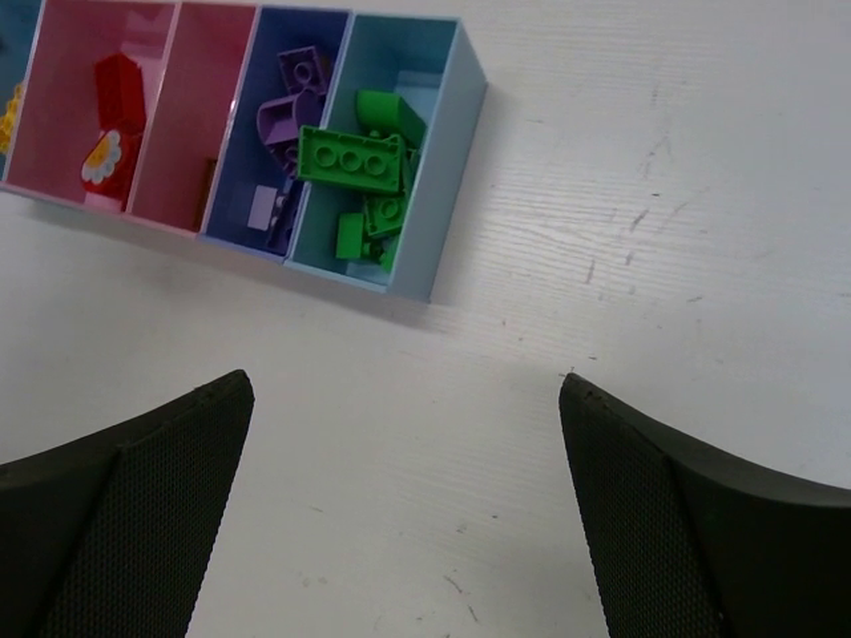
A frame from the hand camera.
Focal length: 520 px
To grasp the green lego at column 355, row 162, what opening width is needed? (Unit: centimetres)
3.5
What would the green lego at column 355, row 162 measure tip to tip? (Unit: centimetres)
6.5
